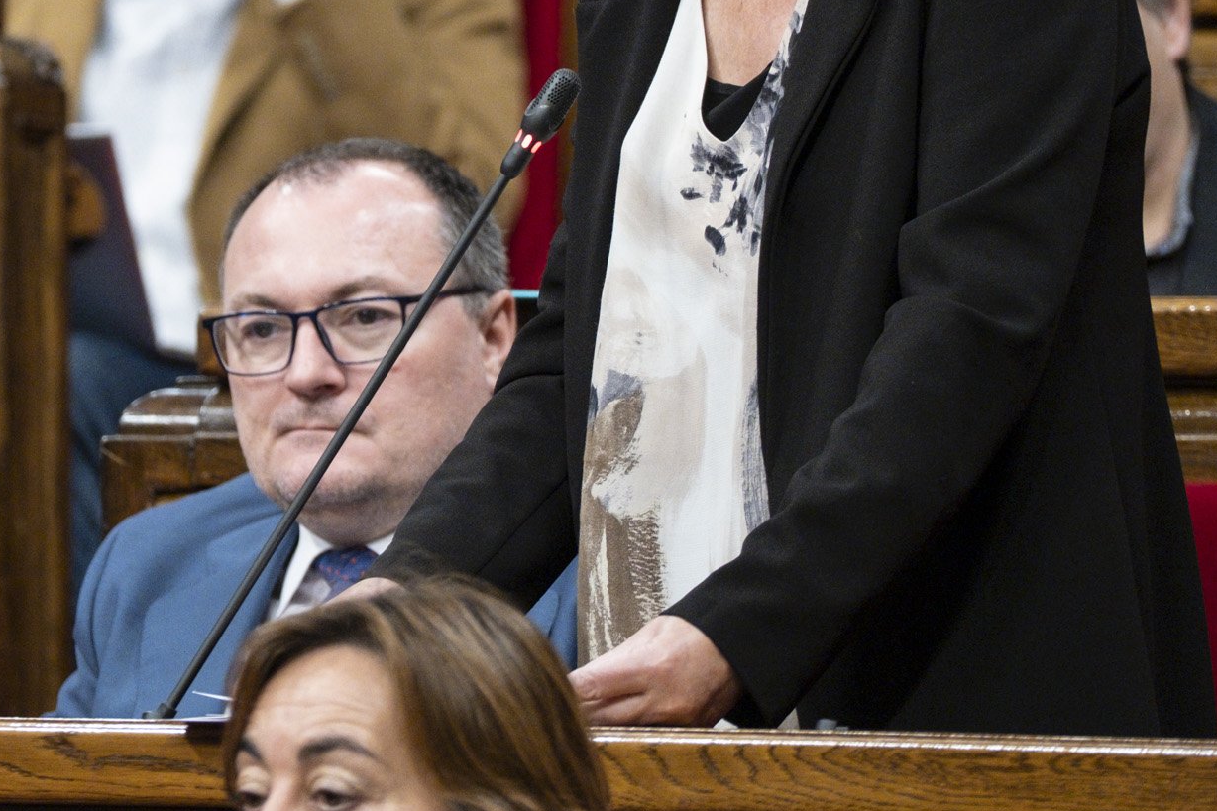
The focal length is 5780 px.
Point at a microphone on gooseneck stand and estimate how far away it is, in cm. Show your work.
Position in the image: (405, 333)
Edge pixels: (162, 714), (566, 72)
Size in pixels = √((566 - 162)² + (714 - 72)²) = 759 px
Actual size ≈ 42.0 cm
Depth = focal length · actual size / size in pixels = 5780 · 42.0 / 759 = 319.8 cm
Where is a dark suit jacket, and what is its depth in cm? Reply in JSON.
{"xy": [902, 300], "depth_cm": 300.0}
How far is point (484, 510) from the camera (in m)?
3.17
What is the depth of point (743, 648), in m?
2.96
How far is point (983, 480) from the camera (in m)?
3.03
